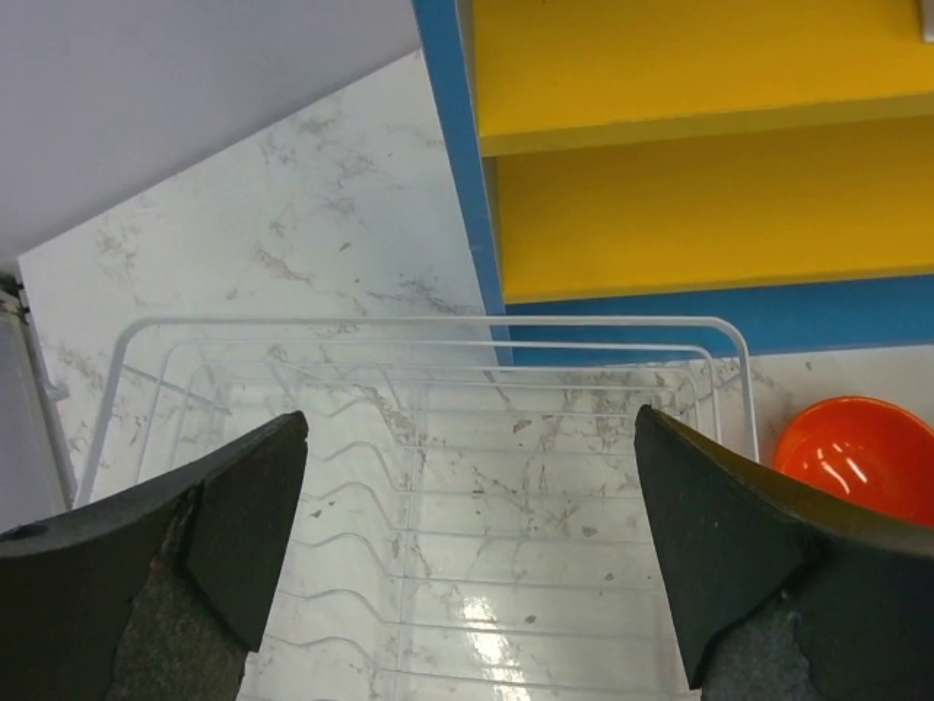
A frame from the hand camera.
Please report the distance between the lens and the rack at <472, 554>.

The camera is 41.8 centimetres from the rack at <472, 554>.

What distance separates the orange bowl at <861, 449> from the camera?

It's roughly 38.4 centimetres from the lens.

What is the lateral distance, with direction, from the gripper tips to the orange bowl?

26.4 centimetres to the right or so.

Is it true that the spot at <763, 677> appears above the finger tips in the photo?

No.

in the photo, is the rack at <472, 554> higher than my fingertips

No.

